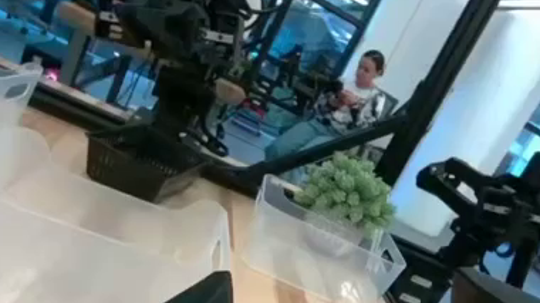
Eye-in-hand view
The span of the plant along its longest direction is 145mm.
